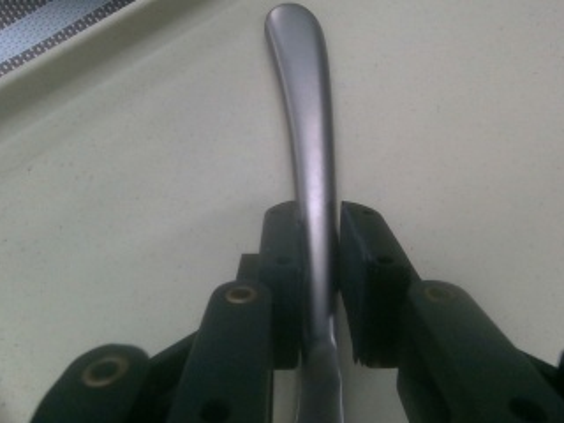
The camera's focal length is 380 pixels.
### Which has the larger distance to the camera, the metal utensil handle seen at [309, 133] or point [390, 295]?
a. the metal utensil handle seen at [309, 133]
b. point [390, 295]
a. the metal utensil handle seen at [309, 133]

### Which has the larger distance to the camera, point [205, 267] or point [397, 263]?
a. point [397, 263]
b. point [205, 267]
b. point [205, 267]

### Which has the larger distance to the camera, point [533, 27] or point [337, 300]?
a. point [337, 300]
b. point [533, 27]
b. point [533, 27]

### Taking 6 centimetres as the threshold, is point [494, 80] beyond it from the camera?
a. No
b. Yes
b. Yes

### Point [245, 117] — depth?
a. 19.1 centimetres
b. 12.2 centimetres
b. 12.2 centimetres

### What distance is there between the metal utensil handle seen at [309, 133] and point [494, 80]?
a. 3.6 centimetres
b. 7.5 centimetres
b. 7.5 centimetres

